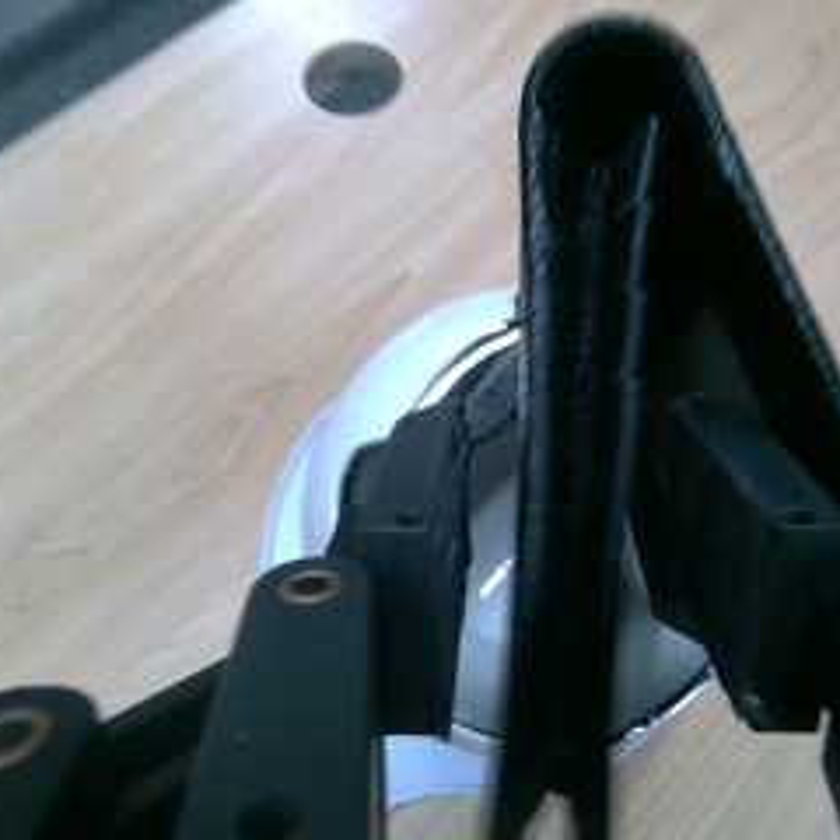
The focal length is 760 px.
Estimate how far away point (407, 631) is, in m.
0.079
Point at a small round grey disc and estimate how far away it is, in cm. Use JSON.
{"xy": [351, 71], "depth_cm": 38.1}
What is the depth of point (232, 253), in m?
0.338
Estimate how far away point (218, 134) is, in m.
0.363
